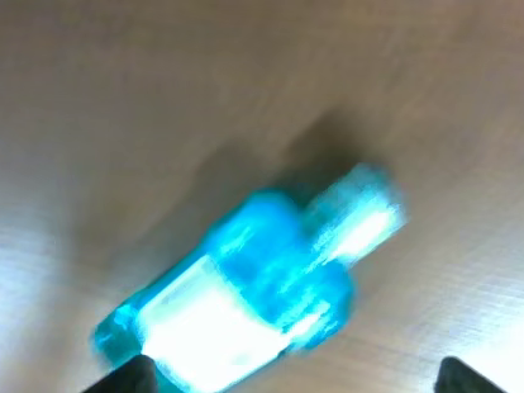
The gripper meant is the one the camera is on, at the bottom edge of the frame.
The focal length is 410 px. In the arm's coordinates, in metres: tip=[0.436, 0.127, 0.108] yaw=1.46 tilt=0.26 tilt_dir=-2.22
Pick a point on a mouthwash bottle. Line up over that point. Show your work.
Mouthwash bottle: pixel (248, 304)
Spot straight below the gripper: (337, 259)
Gap right in the image ~ -0.035 m
Gap up in the image ~ -0.020 m
Image right, in the arm's axes = (cos(yaw), sin(yaw)) = (cos(1.46), sin(1.46)) = (0.111, 0.994)
Image up, in the arm's axes = (-sin(yaw), cos(yaw)) = (-0.994, 0.111)
Move = gap right * image right + gap up * image up = -0.035 * (0.111, 0.994) + (-0.020) * (-0.994, 0.111) = (0.016, -0.037) m
Goal = tip + move = (0.436, 0.127) + (0.016, -0.037) = (0.452, 0.090) m
Distance to move = sqrt(0.016**2 + (-0.037)**2) = 0.040 m
Lined up to begin with (within 0.02 m)? 0.040 >= 0.02, so no
